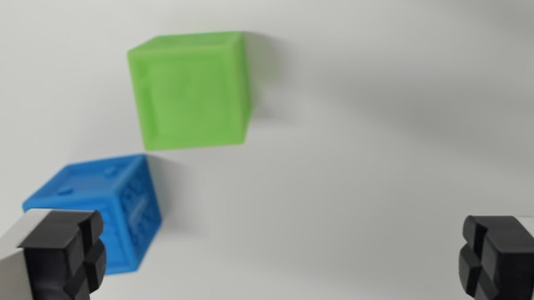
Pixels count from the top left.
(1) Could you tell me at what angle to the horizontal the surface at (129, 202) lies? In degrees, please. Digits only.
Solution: 89
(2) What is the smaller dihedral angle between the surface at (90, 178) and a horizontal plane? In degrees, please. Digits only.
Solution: 86
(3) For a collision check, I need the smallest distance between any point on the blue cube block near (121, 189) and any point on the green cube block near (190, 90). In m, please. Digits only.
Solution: 0.03
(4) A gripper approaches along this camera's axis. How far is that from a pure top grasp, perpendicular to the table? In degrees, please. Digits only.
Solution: 22
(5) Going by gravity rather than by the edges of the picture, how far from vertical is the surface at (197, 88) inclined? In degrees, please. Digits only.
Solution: 89
